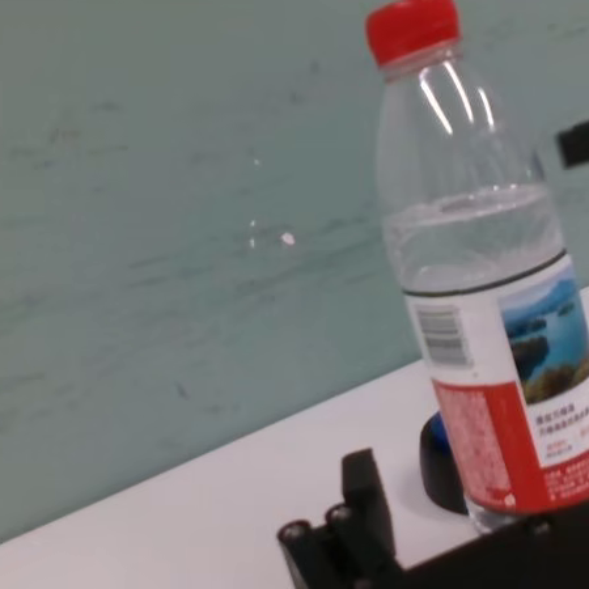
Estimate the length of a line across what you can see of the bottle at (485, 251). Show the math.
True size ≈ 6.1 cm
Edges: (398, 279), (559, 228)
Apparent size = √((559 − 398)² + (279 − 228)²) = 169 px
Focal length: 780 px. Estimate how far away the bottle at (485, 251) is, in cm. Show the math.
Distance from the camera = focal length × true size / apparent size = 780 × 6.1 / 169 = 28.2 cm
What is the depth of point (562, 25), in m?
0.637
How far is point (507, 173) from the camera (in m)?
0.278
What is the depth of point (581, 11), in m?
0.642
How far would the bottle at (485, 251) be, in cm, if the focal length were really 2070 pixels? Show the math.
Distance from the camera = focal length × true size / apparent size = 2070 × 6.1 / 169 = 74.7 cm
